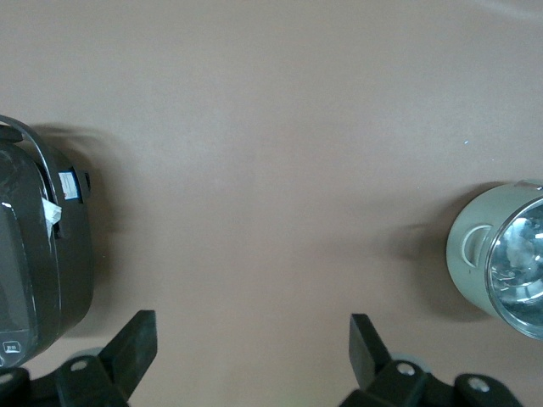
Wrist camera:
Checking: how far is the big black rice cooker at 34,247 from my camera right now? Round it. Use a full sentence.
The big black rice cooker at 34,247 appears at a camera distance of 46 centimeters.
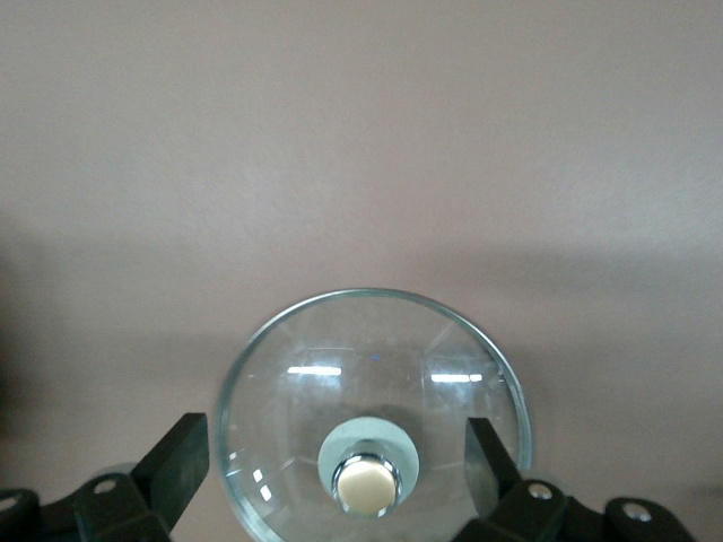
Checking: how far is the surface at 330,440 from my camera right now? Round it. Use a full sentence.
The surface at 330,440 appears at a camera distance of 30 centimeters.
